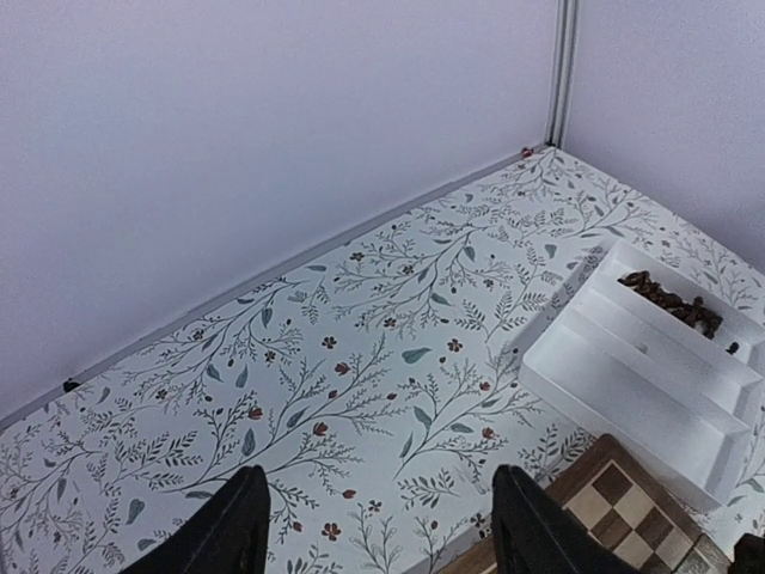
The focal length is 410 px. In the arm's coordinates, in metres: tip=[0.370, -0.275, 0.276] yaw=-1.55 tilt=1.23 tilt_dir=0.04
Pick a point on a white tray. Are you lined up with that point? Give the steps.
White tray: pixel (623, 367)
Going straight down, the gripper lands at: (401, 571)
Error right in the image ≈ 0.257 m
Error up in the image ≈ 0.183 m
Image right, in the arm's axes = (cos(yaw), sin(yaw)) = (cos(-1.55), sin(-1.55)) = (0.021, -1.000)
Image up, in the arm's axes = (-sin(yaw), cos(yaw)) = (1.000, 0.021)
Move = error right · image right + error up · image up = 0.257 · (0.021, -1.000) + 0.183 · (1.000, 0.021) = (0.188, -0.253) m
New position = tip + move = (0.370, -0.275) + (0.188, -0.253) = (0.558, -0.528) m
Distance to move = √(0.188² + (-0.253)²) = 0.315 m
Lined up (within 0.02 m)? 0.315 ≥ 0.02, so no
